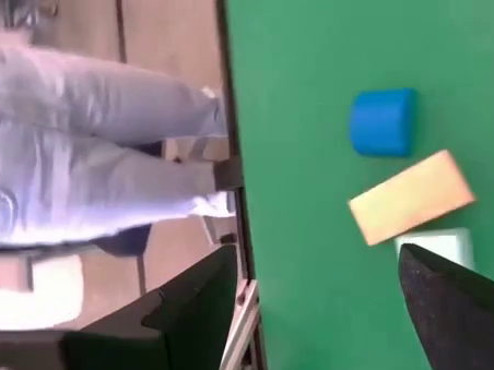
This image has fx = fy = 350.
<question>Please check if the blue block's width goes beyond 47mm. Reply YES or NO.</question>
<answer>NO</answer>
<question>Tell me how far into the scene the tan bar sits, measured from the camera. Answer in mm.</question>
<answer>197mm</answer>
